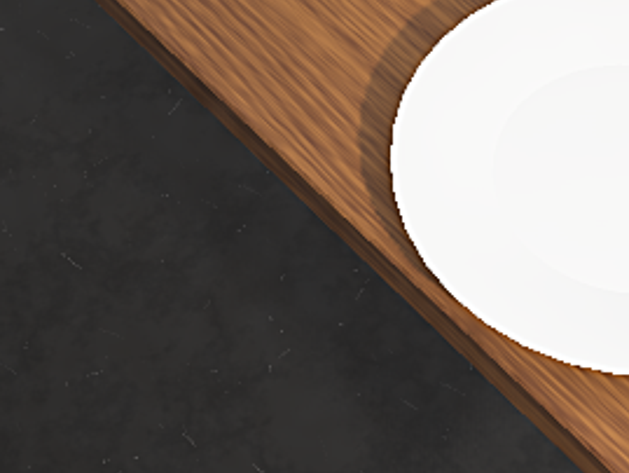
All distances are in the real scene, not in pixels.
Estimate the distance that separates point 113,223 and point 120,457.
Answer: About 333 millimeters.
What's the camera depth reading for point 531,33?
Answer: About 779 millimeters.
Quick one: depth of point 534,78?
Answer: About 771 millimeters.
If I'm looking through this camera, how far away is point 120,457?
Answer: About 1659 millimeters.
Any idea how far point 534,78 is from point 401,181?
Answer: About 108 millimeters.
